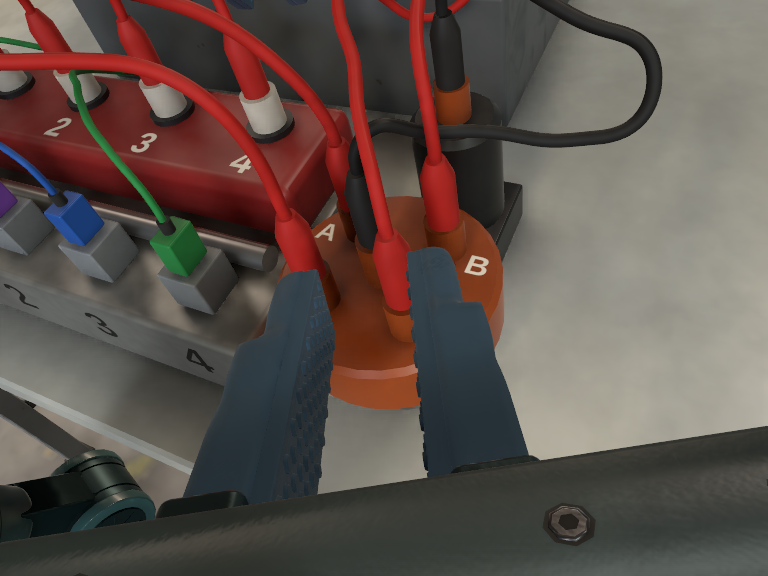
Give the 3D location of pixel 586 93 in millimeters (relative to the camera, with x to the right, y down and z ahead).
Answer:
(169, -162, 500)

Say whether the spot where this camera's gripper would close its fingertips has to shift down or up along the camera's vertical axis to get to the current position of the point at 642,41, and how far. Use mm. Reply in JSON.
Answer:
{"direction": "up", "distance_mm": 100}

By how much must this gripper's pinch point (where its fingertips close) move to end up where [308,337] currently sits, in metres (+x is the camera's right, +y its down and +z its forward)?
(-0.012, 0.009, -0.028)

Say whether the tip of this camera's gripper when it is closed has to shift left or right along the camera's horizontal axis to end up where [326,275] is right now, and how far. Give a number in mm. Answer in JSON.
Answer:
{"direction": "left", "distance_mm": 24}

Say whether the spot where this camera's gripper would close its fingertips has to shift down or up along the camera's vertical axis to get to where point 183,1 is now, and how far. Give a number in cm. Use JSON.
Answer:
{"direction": "up", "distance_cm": 11.1}

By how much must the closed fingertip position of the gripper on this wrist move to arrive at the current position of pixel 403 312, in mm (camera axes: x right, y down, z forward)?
(12, 9, 114)

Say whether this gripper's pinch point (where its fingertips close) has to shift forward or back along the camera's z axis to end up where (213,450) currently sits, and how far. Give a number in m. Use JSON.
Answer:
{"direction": "back", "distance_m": 0.057}

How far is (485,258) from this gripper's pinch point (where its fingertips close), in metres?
0.163

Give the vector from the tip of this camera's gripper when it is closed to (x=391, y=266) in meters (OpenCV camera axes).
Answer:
(0.007, -0.010, 0.092)

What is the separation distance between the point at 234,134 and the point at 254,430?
16.1 centimetres

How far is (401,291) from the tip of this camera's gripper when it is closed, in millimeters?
105

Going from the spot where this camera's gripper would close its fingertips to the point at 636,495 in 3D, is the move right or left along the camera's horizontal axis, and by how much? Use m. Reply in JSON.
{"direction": "right", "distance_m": 0.028}

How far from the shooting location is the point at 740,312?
35.4 centimetres

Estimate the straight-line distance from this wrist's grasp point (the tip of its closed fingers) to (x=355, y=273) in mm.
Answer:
163

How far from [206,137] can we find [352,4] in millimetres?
170

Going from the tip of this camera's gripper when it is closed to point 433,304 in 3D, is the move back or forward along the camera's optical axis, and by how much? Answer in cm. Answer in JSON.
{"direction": "back", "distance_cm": 3.2}

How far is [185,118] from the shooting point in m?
0.395

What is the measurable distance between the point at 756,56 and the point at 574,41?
0.147 m

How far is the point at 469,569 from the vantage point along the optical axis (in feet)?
0.179

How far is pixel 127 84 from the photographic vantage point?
437mm
